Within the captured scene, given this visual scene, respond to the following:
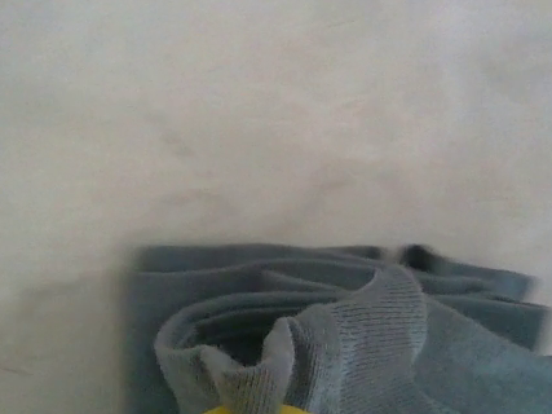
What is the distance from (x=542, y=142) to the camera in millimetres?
299

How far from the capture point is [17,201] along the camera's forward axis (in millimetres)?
110

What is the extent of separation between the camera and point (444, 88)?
22.8cm

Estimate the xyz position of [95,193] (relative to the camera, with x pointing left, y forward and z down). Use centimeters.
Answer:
(4.4, 12.2, -0.3)

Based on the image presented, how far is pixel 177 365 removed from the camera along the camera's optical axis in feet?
0.33

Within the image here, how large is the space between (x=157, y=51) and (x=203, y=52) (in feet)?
0.05

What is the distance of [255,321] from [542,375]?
0.08 m

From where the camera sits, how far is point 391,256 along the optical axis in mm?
201

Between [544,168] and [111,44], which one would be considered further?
[544,168]

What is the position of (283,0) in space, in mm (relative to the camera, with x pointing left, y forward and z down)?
(-2, 165, -65)

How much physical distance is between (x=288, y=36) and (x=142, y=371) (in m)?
0.11

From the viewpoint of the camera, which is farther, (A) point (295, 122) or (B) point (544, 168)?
(B) point (544, 168)

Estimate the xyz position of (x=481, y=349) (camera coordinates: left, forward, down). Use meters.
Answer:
(-0.052, 0.129, 0.036)

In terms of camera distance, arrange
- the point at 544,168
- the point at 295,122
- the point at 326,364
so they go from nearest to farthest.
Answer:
the point at 326,364 < the point at 295,122 < the point at 544,168

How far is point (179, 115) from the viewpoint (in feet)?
0.45

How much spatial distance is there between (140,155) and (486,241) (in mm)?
189

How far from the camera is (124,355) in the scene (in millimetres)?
125

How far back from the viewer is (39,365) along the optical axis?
0.11 meters

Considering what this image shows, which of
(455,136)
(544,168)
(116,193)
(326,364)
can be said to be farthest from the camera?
(544,168)

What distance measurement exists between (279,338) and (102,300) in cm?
5.1

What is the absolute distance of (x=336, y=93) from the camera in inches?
7.12

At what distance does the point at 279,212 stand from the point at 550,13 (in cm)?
24.2

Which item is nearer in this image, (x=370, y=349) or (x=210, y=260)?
(x=370, y=349)
